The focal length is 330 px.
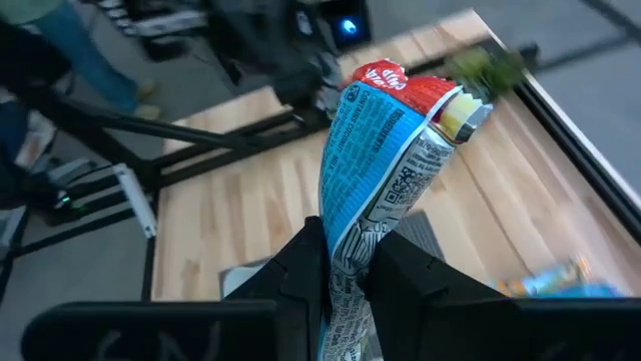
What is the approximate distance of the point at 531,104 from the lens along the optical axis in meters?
0.547

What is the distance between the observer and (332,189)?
0.279ft

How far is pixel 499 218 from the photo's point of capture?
1.563ft

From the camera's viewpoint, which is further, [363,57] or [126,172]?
[363,57]

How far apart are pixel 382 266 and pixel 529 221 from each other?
47.5 centimetres

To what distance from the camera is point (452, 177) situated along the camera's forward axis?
52.8cm

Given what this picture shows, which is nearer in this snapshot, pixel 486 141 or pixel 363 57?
pixel 486 141

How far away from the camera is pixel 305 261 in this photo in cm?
7.4

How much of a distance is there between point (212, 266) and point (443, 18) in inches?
78.11

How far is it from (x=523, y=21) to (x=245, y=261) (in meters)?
2.000

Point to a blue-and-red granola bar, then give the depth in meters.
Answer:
(386, 150), 0.074 meters

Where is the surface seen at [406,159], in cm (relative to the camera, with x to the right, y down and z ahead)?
(1.9, -0.4, 7.2)

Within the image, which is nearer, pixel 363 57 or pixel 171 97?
pixel 363 57

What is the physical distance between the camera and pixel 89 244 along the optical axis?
1832 millimetres

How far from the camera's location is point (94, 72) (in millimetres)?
2024

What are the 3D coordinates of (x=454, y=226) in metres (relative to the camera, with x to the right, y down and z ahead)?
(0.204, 0.071, 0.489)

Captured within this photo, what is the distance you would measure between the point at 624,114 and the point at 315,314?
6.022 feet

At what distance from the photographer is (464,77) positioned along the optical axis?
0.537m
